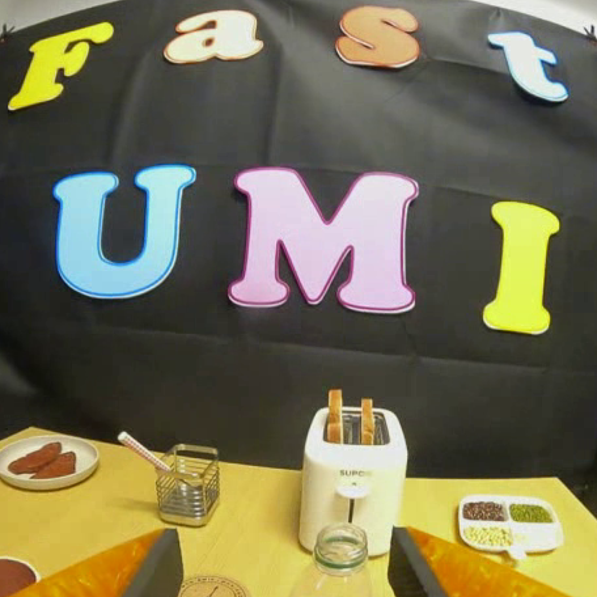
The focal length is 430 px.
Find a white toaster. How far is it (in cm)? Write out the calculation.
Pixel: (352, 473)
Opposite edges: (302, 475), (404, 485)
Apparent span = √((404 − 302)² + (485 − 475)²) = 102 px
Physical span ≈ 11.8 cm
Distance from the camera = focal length × physical span ÷ apparent span = 430 × 11.8 ÷ 102 = 49.7 cm
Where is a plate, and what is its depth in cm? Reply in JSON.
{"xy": [21, 447], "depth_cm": 68.2}
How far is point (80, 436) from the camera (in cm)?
87.9
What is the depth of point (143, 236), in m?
0.771
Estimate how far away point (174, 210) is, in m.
0.759
